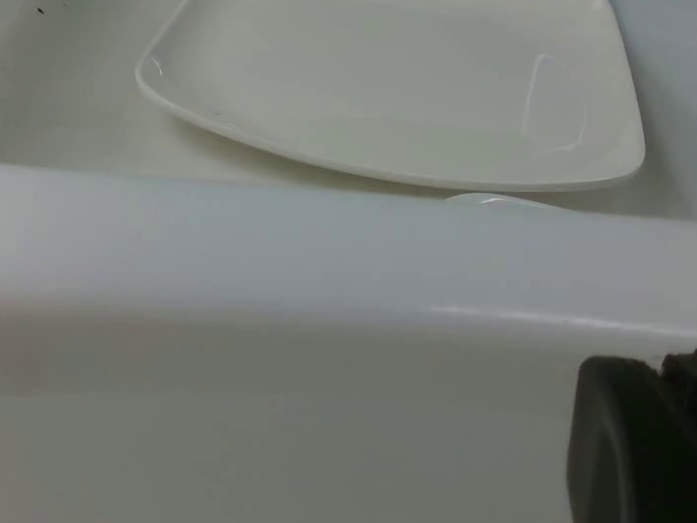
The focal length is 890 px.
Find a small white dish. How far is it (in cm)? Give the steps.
Pixel: (391, 69)
Opposite edges: (162, 30), (636, 105)
Size in pixels = √((636 - 162)² + (105 - 30)²) = 480 px
Physical size ≈ 24.6 cm
Distance = focal length × physical size / size in pixels = 890 × 24.6 / 480 = 45.6 cm
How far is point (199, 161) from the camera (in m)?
0.405
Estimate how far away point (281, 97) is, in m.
0.447
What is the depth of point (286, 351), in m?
0.131
